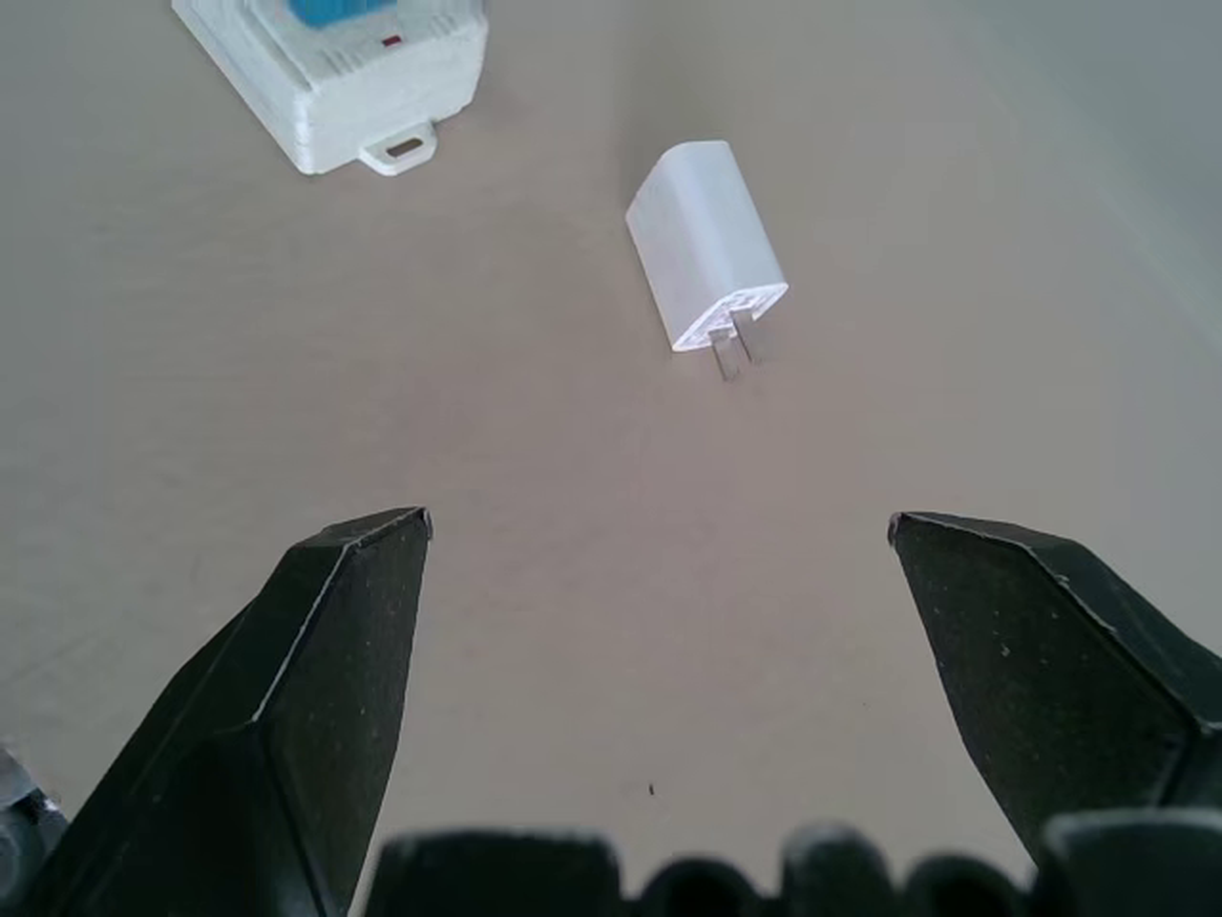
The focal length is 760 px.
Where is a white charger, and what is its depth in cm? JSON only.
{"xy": [711, 266], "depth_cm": 21.2}
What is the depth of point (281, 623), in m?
0.066
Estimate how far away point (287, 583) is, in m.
0.071
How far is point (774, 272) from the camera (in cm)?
21.7
